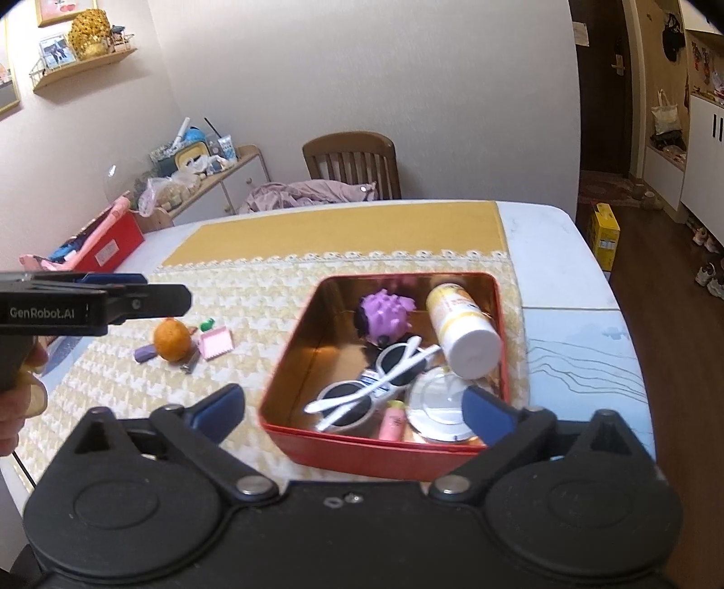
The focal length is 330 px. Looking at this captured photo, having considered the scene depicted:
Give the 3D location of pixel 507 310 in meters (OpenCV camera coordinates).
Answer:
(0.169, 0.001, 0.348)

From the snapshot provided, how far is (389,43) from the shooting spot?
0.889 metres

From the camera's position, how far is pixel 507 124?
0.980 m

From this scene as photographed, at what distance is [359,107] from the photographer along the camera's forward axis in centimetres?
108.0

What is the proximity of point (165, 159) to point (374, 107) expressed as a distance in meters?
0.793

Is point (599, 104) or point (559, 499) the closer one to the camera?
point (559, 499)

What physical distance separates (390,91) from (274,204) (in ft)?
1.906

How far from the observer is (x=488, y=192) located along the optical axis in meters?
1.179

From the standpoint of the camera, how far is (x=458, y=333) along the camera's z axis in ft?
0.786

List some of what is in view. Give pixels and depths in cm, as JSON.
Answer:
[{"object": "round silver tin", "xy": [439, 408], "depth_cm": 24.9}, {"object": "orange fruit", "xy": [171, 345], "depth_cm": 37.6}, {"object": "purple spiky toy", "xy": [387, 315], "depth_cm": 31.2}, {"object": "red tin box", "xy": [362, 456], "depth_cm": 21.9}, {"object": "wooden chair", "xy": [351, 163], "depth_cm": 120.3}, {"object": "pink tube", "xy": [392, 422], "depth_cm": 25.6}]

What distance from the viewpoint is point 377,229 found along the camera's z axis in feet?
1.769

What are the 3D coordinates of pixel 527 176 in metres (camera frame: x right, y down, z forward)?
(0.653, -0.503, 1.086)

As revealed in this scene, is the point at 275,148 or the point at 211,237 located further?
the point at 275,148

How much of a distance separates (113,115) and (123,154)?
0.173m

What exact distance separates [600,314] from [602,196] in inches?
90.81

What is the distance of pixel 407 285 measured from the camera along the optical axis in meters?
0.340

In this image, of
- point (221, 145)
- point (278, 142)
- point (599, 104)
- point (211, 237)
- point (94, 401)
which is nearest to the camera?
point (94, 401)

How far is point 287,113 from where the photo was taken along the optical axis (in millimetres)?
1150
